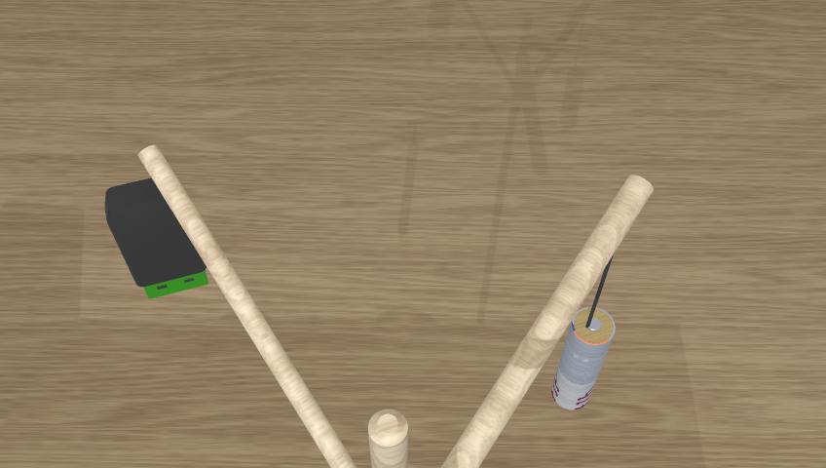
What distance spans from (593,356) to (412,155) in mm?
1301

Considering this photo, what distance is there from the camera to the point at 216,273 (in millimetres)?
248

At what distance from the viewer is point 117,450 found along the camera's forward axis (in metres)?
1.322

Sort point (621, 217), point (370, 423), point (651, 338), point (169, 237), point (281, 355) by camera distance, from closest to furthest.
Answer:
point (370, 423) < point (281, 355) < point (169, 237) < point (621, 217) < point (651, 338)

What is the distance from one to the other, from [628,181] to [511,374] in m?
0.078

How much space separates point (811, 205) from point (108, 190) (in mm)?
1557

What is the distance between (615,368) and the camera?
55.29 inches

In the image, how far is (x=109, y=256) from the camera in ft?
4.996

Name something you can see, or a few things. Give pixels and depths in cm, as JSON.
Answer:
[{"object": "plug", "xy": [152, 240], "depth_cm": 27.1}]

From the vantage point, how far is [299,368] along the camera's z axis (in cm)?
140.2

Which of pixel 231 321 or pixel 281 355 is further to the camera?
pixel 231 321

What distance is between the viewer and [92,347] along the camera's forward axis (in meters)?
1.422

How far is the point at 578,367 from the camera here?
15.11 inches

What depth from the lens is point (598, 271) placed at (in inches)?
11.40

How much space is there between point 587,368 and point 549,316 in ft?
0.358

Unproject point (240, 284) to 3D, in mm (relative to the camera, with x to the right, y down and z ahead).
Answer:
(-48, 14, 249)

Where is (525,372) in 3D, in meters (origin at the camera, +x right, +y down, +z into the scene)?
(0.035, 0.043, 0.277)

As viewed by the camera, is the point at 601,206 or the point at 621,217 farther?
the point at 601,206
